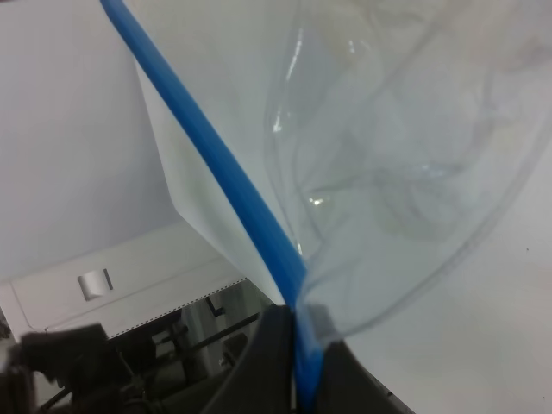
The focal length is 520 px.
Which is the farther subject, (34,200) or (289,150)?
(34,200)

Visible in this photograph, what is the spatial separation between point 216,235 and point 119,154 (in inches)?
10.88

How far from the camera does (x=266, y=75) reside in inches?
14.78

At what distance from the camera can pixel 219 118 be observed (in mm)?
483

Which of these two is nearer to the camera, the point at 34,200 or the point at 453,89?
the point at 453,89

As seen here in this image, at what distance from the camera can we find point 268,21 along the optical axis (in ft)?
1.150

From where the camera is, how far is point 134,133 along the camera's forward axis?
85.3 cm

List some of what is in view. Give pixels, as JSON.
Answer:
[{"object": "blue seal strip", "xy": [215, 165]}]

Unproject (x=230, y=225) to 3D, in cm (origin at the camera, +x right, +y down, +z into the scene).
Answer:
(-5.2, 1.8, 62.2)

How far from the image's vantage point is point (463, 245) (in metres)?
0.259

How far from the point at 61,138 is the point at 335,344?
2.594ft

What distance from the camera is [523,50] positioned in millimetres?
193

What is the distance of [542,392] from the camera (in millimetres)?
237

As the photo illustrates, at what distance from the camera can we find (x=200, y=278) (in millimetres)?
1318

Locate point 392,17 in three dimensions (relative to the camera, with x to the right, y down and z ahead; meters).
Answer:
(0.055, -0.090, 0.245)

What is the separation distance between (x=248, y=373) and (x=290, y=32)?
279mm

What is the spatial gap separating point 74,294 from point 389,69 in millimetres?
1080

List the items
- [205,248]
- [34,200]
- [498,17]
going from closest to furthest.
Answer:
[498,17], [34,200], [205,248]
